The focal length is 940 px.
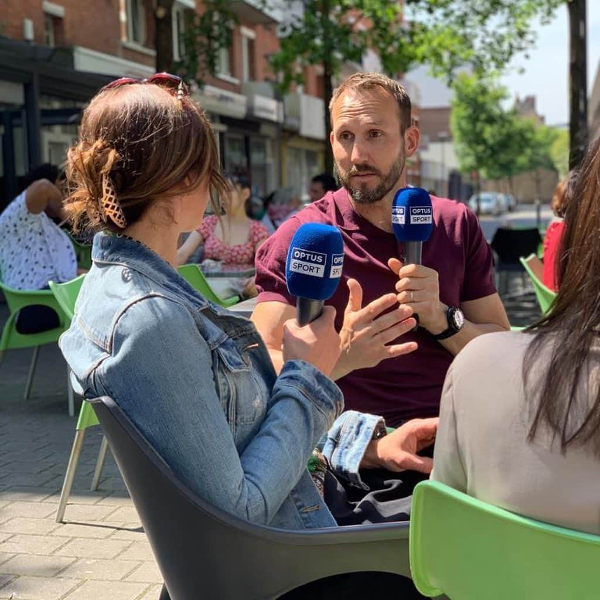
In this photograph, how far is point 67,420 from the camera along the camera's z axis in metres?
6.00

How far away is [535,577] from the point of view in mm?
1399

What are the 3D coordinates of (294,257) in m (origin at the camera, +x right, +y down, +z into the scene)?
(-0.01, -0.09, 1.94)

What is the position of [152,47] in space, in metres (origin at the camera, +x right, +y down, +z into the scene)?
(-3.39, -5.79, 21.47)

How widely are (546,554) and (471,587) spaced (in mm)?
187

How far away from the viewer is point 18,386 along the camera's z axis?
708 centimetres

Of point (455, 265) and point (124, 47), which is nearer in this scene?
point (455, 265)

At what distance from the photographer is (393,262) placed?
2.59m

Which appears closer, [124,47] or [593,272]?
[593,272]

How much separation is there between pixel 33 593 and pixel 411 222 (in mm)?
2005

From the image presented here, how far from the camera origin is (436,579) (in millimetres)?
1555

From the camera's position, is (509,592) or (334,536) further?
(334,536)

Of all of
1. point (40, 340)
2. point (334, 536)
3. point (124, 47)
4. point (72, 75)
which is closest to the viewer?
point (334, 536)

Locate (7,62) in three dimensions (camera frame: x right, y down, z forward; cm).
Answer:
(-335, -272, 1077)

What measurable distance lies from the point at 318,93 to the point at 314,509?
3540cm

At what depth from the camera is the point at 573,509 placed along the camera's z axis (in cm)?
139

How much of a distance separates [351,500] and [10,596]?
1.70 meters

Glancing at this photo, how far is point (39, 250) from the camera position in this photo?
21.5 ft

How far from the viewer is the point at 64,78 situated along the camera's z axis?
12.6 m

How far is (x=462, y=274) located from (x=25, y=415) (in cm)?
401

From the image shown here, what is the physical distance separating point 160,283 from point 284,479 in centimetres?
44

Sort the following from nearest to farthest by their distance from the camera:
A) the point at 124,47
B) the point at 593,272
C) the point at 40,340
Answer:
the point at 593,272 < the point at 40,340 < the point at 124,47

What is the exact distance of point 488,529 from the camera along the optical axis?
143cm
